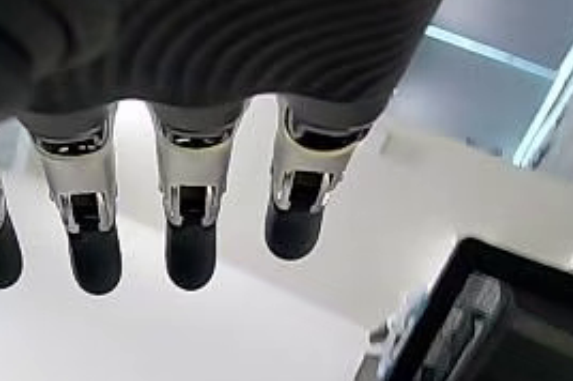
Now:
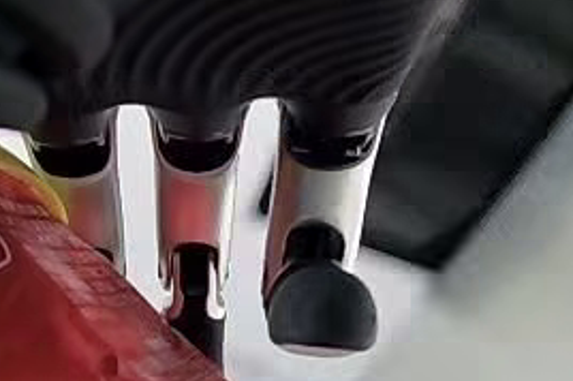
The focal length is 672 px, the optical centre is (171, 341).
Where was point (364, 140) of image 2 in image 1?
on the gripper
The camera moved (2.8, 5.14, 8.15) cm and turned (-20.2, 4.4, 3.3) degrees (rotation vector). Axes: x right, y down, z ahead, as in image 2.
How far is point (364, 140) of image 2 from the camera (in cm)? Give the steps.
In image 1: it moves with the camera, so can't triangulate
Estimated depth ≈ 11.8 cm
